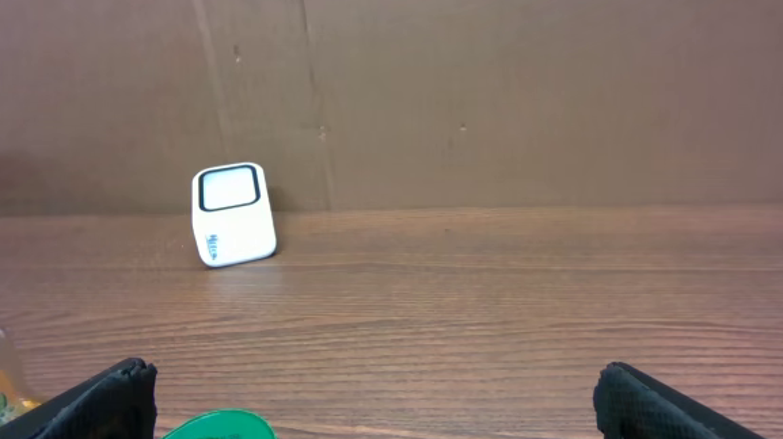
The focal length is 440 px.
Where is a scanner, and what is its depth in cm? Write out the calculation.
Position in the image: (234, 214)
Endpoints: (192, 222), (270, 206)
Size in pixels = √((270 - 192)² + (222 - 206)²) = 80 px
Actual size ≈ 9.0 cm
Distance = focal length · actual size / size in pixels = 440 · 9.0 / 80 = 49.5 cm
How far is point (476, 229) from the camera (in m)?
0.566
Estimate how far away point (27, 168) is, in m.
0.707
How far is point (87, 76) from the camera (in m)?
0.624
